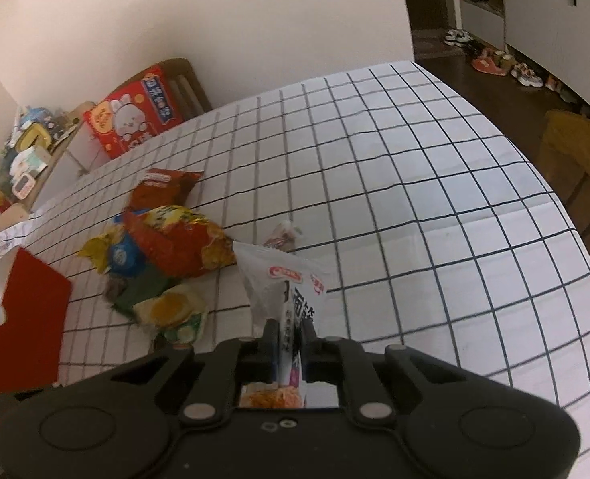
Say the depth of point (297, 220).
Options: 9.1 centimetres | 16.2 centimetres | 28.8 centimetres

28.8 centimetres

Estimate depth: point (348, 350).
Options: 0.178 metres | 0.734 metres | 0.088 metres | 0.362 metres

0.088 metres

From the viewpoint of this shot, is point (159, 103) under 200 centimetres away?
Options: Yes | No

Yes

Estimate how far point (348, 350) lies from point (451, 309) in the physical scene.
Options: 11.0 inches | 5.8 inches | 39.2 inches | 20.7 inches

5.8 inches

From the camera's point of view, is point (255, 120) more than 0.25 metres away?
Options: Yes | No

Yes

